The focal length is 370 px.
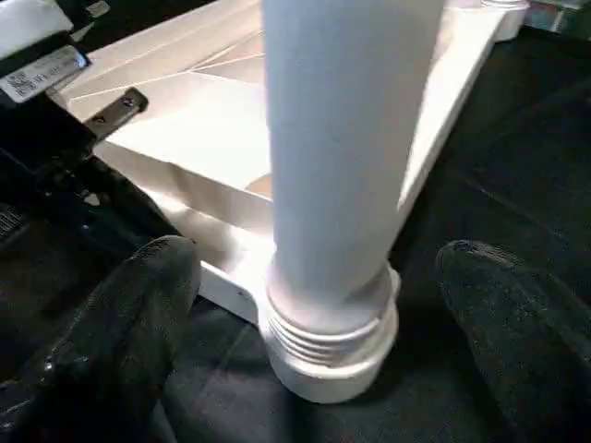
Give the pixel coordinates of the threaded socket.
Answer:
(328,342)

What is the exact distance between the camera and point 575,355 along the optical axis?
0.054 meters
